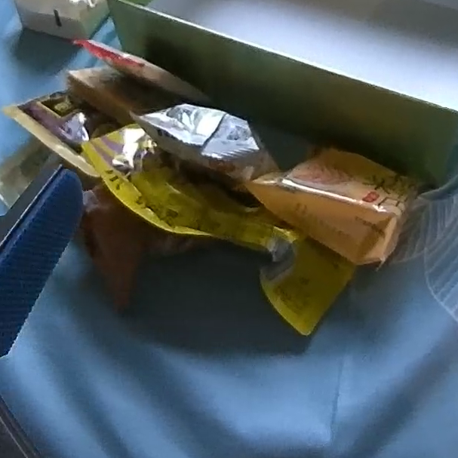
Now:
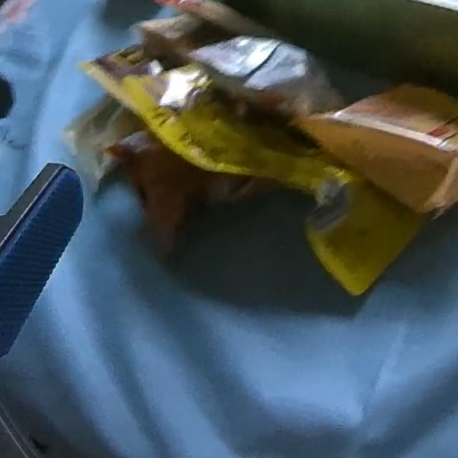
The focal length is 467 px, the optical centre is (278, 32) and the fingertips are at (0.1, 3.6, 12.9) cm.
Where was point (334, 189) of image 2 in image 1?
[282, 246]
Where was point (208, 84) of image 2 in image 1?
[155, 146]
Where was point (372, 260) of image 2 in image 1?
[314, 304]
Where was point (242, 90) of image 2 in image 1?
[195, 157]
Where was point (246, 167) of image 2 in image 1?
[200, 228]
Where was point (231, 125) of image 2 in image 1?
[182, 188]
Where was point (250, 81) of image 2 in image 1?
[205, 151]
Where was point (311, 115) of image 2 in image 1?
[254, 180]
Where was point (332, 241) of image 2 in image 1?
[282, 290]
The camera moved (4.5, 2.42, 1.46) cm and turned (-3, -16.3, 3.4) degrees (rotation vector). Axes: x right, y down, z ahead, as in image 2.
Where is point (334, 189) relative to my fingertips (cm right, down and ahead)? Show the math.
In image 1: (282, 246)
Lens distortion: noticeable, but triangulation still works here
With the camera's turn undone = (282, 246) rotated by (3, 16.3, -3.4) degrees = (430, 222)
Parallax in x = 430 - 334 = 96 px
Pixels from centre = 430 - 278 = 152 px
Depth = (focal length · move right - pixels from centre · move ahead) / parallax = (467 · 4.5 - 152 · 1.46) / 96 = (2101.5 - 221.92) / 96 = 1879.58 / 96 = 19.6 cm
Right of the camera ≈ 2.5 cm
Down from the camera ≈ 6.9 cm
Offset = (right, down, depth) - fingertips = (2.5, 6.9, 19.6) - (0.1, 3.6, 12.9) = (2.4, 3.3, 6.7) cm
Would closing now pinch that exact spot? no
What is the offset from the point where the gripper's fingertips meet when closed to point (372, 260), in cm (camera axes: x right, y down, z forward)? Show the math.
In image 1: (314, 304)
Lens distortion: noticeable, but triangulation still works here
With the camera's turn undone = (314, 304) rotated by (3, 16.3, -3.4) degrees = (468, 283)
Parallax in x = 468 - 372 = 96 px
Pixels from centre = 468 - 278 = 190 px
Depth = (focal length · move right - pixels from centre · move ahead) / parallax = (467 · 4.5 - 190 · 1.46) / 96 = (2101.5 - 277.4) / 96 = 1824.1 / 96 = 19.0 cm
Right of the camera ≈ 4.3 cm
Down from the camera ≈ 10.3 cm
Offset = (right, down, depth) - fingertips = (4.3, 10.3, 19.0) - (0.1, 3.6, 12.9) = (4.2, 6.7, 6.1) cm
Would closing now pinch that exact spot? no
